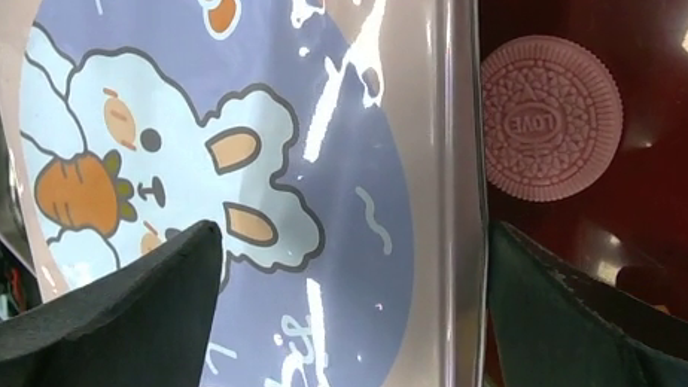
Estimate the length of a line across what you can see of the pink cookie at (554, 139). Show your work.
True size ≈ 4.4 cm
Edge pixels: (549, 36), (557, 200)
Apparent size = √((557 − 549)² + (200 − 36)²) = 164 px
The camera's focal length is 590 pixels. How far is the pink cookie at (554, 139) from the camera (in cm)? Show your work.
Depth = focal length × true size / apparent size = 590 × 4.4 / 164 = 15.8 cm
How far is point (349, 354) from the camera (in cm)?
15.0
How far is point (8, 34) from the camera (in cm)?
20.2
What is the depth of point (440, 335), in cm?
13.4
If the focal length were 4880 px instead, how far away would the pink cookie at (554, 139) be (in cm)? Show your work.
Depth = focal length × true size / apparent size = 4880 × 4.4 / 164 = 130.9 cm
